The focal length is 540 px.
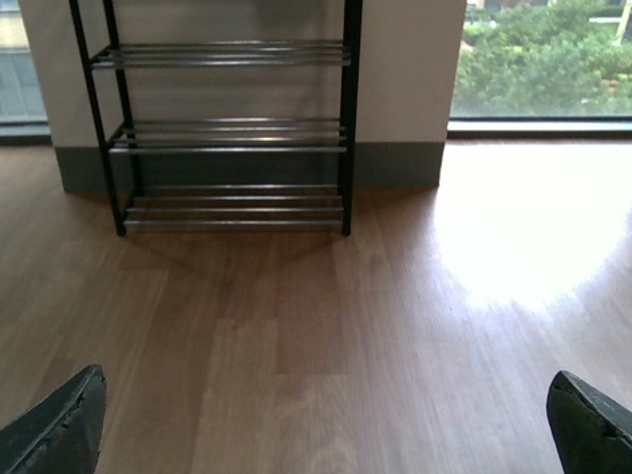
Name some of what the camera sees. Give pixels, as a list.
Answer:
- wall pillar (405, 46)

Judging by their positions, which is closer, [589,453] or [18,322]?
[589,453]

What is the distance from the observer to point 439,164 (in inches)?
54.28

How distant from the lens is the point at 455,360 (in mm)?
834

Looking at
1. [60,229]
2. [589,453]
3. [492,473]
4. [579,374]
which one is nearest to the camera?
[589,453]

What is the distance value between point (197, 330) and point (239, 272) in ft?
0.617

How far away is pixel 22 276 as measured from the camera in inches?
38.95

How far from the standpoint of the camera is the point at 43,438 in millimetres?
72

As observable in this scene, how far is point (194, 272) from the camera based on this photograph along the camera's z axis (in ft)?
3.367

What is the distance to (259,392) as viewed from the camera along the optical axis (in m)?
0.758

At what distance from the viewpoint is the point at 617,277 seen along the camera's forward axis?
1059 mm

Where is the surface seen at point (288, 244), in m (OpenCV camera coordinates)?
(-0.059, 0.016, 1.133)

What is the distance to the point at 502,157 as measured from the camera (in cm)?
159.5

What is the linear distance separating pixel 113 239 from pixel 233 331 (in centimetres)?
42.0

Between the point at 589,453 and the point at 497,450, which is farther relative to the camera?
the point at 497,450

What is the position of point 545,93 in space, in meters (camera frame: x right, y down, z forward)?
(0.706, -0.443, 1.706)

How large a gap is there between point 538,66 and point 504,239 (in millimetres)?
757

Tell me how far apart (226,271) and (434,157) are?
0.637 m
